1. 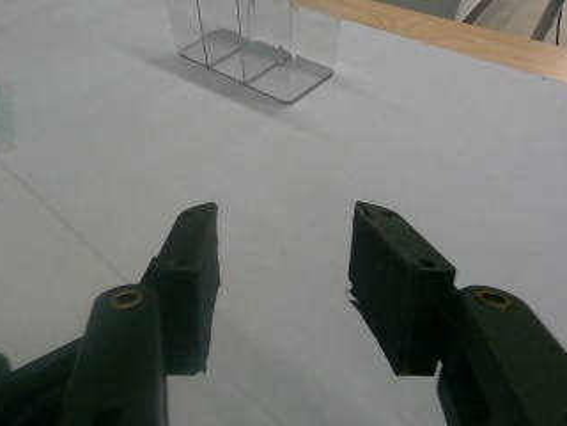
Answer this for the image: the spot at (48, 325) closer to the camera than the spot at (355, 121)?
Yes

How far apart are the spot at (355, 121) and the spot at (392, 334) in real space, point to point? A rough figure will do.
8 inches

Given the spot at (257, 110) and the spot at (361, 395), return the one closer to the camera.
The spot at (361, 395)

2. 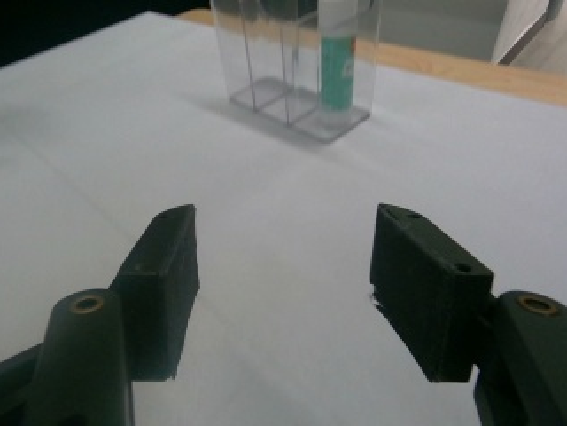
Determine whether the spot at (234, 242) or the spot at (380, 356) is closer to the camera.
The spot at (380, 356)

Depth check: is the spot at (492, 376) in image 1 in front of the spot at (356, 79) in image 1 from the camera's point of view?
Yes

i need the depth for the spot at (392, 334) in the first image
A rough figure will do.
3 inches

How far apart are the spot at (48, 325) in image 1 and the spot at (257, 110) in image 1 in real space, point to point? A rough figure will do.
7 inches

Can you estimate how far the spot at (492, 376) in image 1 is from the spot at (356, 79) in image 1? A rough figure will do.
10 inches

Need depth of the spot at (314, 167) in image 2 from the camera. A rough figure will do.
11 inches

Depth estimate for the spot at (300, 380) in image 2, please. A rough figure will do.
7 inches

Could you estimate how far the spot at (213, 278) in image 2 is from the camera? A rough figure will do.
8 inches

